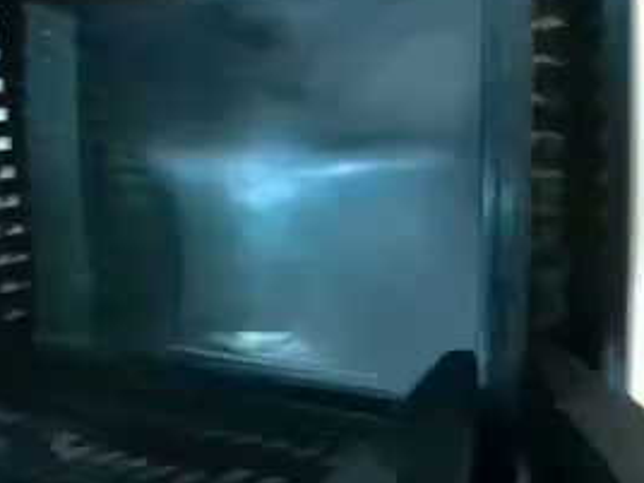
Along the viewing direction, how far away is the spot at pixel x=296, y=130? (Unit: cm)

20.8 centimetres

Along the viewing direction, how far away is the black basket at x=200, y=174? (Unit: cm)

22.6 centimetres

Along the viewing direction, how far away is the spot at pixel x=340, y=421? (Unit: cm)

19.1 centimetres

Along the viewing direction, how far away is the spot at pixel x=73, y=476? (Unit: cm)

17.0 centimetres

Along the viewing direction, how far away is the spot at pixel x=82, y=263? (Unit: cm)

24.4 centimetres

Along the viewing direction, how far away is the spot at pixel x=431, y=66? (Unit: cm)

18.4 centimetres

